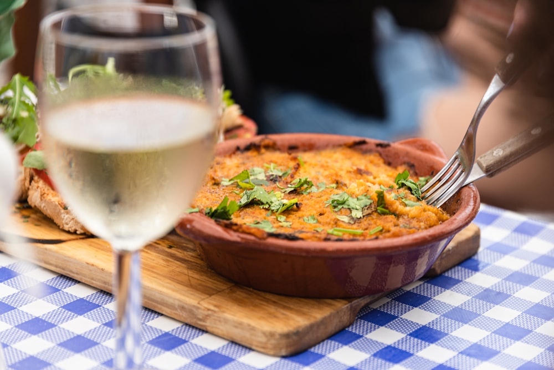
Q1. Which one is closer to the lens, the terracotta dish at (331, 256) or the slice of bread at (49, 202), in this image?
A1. The terracotta dish.

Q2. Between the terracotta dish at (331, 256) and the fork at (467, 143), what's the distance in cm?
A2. 11.7 cm.

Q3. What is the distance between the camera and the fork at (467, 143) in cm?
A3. 58.1 cm.

